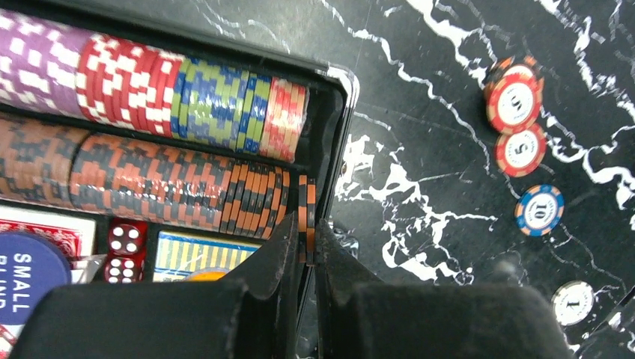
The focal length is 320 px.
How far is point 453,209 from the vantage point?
0.756 ft

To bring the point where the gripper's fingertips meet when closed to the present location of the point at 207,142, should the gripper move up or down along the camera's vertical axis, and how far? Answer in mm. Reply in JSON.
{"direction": "up", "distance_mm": 37}

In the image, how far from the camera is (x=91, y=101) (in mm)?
136

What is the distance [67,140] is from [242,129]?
77 millimetres

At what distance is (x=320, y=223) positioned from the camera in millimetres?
131

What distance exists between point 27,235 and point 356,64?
0.639 ft

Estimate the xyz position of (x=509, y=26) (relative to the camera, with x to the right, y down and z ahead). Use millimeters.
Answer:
(130, -102, 210)

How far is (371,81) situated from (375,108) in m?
0.02

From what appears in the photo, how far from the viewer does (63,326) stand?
3.1 cm

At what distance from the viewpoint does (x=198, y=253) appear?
17.5cm

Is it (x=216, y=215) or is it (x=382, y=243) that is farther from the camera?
(x=382, y=243)

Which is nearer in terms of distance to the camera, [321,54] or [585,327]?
[321,54]

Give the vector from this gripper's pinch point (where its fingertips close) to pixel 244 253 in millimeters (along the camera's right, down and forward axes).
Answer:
(-35, 21, 30)

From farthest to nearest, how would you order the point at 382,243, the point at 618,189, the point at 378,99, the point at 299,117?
the point at 618,189 > the point at 382,243 > the point at 378,99 > the point at 299,117

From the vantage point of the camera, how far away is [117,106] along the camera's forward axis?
0.454ft

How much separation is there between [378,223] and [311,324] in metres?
0.09

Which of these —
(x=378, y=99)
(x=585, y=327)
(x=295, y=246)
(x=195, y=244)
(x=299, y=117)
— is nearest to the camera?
(x=295, y=246)

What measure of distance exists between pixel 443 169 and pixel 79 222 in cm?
22.0

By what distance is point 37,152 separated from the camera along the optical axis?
136mm

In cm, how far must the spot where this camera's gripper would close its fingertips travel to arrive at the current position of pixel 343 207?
7.0

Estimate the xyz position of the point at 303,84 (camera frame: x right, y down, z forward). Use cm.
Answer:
(-0.4, -5.2, 17.0)

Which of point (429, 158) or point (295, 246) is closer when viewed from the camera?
point (295, 246)

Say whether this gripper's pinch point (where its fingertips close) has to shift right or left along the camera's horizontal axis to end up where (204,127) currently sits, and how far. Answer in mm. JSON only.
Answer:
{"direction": "left", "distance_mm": 46}

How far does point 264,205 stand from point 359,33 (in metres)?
0.12

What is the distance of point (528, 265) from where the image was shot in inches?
9.97

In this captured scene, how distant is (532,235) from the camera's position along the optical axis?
0.24 m

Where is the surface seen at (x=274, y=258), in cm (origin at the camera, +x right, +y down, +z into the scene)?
(-1.1, 2.2, 9.2)
